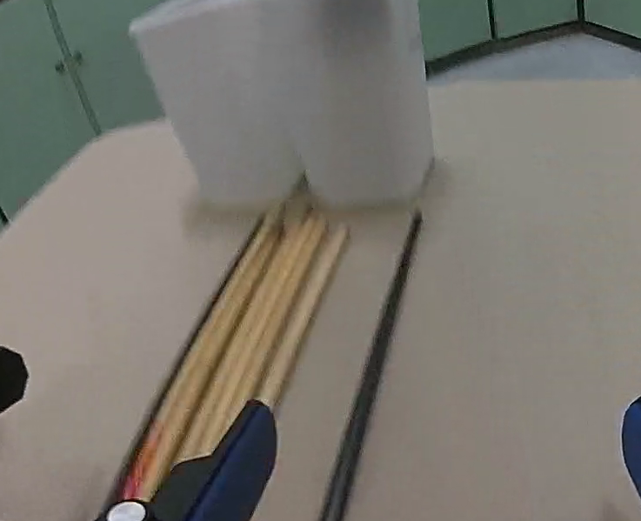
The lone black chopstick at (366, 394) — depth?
18.4 cm.
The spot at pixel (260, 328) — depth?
22.3 cm.
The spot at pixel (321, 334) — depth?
21.6 cm.
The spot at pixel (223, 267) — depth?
27.2 cm.
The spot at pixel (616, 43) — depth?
166.0 cm.
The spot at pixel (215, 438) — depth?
18.4 cm.
